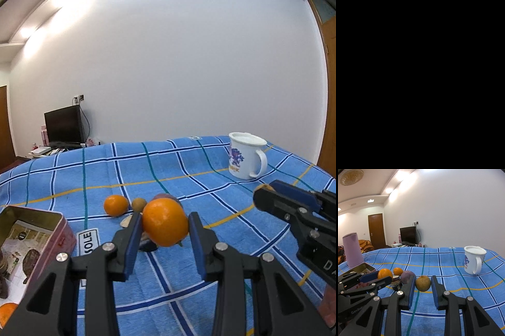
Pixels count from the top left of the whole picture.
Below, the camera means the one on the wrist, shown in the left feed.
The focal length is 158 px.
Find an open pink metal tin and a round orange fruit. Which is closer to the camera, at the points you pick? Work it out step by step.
Open pink metal tin: pixel (63, 227), depth: about 16.0 cm
Round orange fruit: pixel (164, 223), depth: about 10.8 cm
Comparison: 10.8 < 16.0
Closer to the camera: round orange fruit
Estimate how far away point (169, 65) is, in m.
1.09
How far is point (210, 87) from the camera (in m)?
1.08
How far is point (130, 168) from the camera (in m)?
0.36
